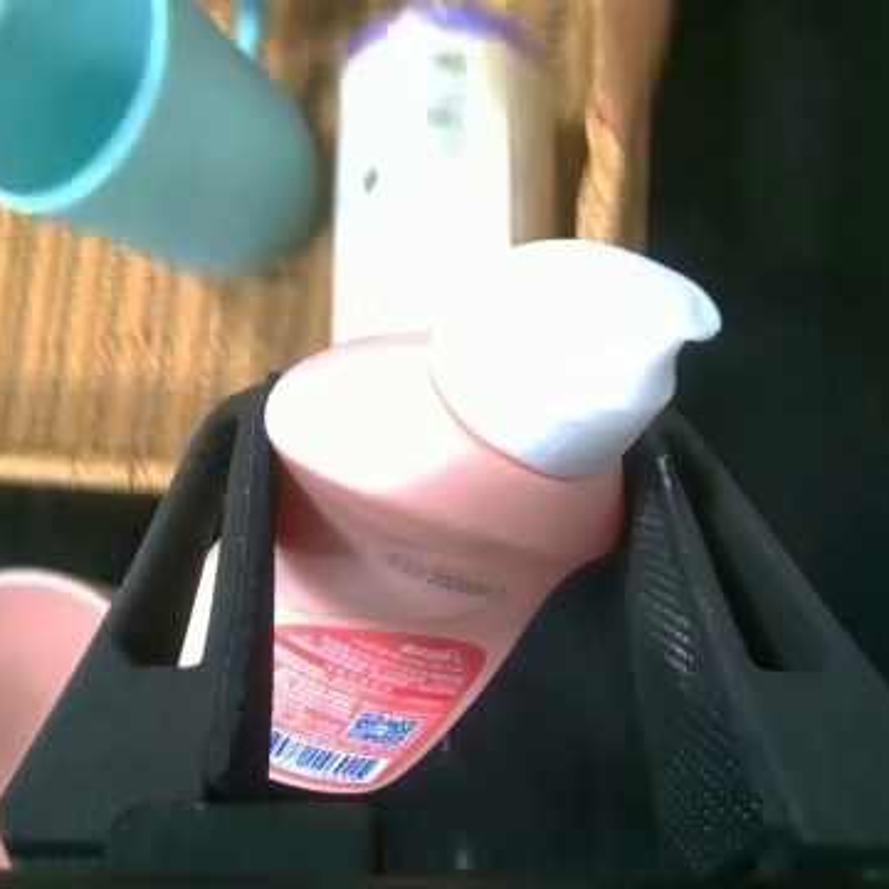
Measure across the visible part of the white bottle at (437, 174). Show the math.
Real span: about 6.0 cm
Endpoints: (337, 172), (552, 177)
Apparent span = sqrt((552 - 337)^2 + (177 - 172)^2) = 215 px
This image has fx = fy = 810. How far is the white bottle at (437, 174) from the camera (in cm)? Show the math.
Depth = focal length * real span / apparent span = 810 * 6.0 / 215 = 22.6 cm
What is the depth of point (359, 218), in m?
0.22
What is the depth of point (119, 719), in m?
0.07
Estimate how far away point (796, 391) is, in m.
0.23
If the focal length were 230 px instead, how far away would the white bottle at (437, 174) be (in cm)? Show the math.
Depth = focal length * real span / apparent span = 230 * 6.0 / 215 = 6.4 cm
